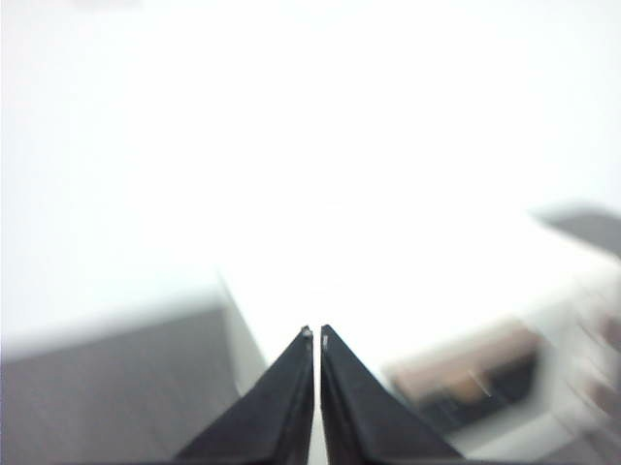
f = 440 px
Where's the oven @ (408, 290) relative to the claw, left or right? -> For the oven @ (408, 290), it's right.
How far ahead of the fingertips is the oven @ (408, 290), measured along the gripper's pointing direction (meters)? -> Estimated 0.247 meters.
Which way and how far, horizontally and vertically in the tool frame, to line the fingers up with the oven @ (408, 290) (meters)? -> The gripper should go 0.083 meters right and 0.120 meters down.
